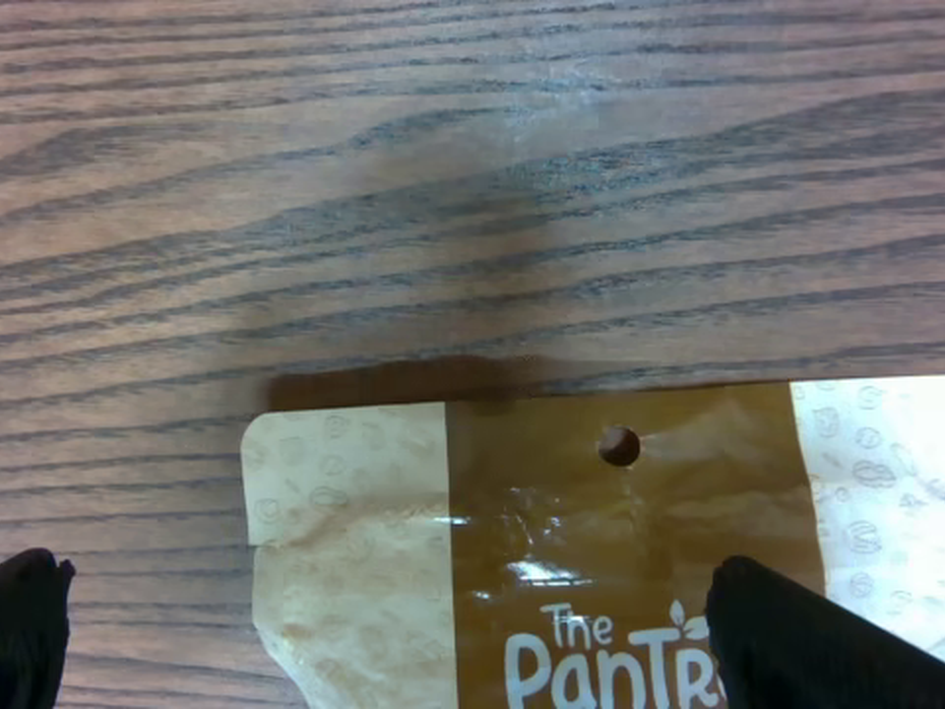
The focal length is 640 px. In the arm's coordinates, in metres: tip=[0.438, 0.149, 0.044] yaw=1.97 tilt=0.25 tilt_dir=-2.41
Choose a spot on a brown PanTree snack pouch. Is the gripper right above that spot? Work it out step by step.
Brown PanTree snack pouch: pixel (485, 562)
Where the gripper would land: (416, 500)
Offset right in the picture: about 0.014 m
Offset up in the picture: about -0.010 m
Picture right, in the arm's axes = (cos(yaw), sin(yaw)) = (cos(1.97), sin(1.97)) = (-0.389, 0.921)
Picture up, in the arm's axes = (-sin(yaw), cos(yaw)) = (-0.921, -0.389)
Move = offset right * picture right + offset up * picture up = 0.014 * (-0.389, 0.921) + (-0.010) * (-0.921, -0.389) = (0.004, 0.017) m
Target = tip + move = (0.438, 0.149) + (0.004, 0.017) = (0.442, 0.166) m
Distance to move = sqrt(0.004^2 + 0.017^2) = 0.017 m
Lined up (within 0.02 m)? 0.017 < 0.02, so yes
